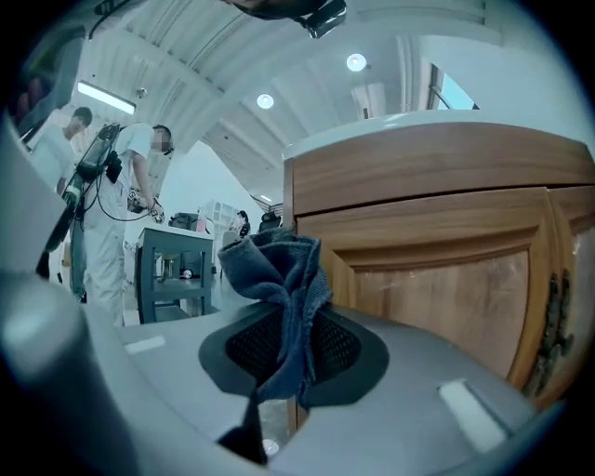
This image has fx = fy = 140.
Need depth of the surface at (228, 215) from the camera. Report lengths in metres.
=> Around 3.994 m.
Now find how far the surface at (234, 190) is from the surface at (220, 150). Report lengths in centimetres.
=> It's about 377.1 cm.
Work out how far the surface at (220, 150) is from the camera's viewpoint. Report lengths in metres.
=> 6.094 m or so.
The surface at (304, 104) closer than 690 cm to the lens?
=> Yes
